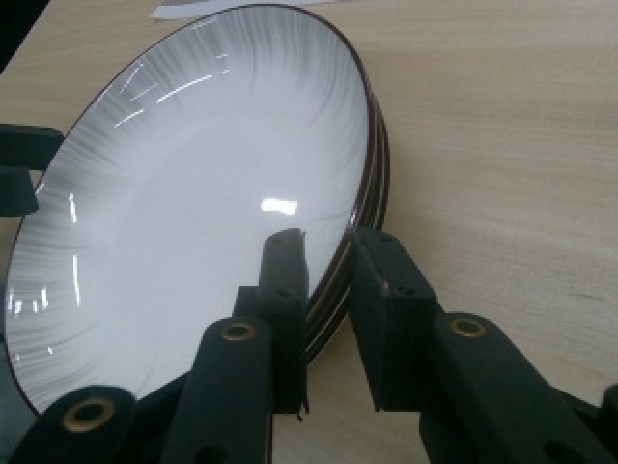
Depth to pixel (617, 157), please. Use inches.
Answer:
Somewhere near 5.7 in.
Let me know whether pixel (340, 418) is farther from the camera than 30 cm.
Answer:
No.
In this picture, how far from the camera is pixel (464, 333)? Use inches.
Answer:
2.7 in or so.
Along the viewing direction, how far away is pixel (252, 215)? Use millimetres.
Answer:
It's 184 mm away.
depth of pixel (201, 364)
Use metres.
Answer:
Looks like 0.059 m.
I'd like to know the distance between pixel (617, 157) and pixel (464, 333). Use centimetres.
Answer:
About 11.5 cm apart.
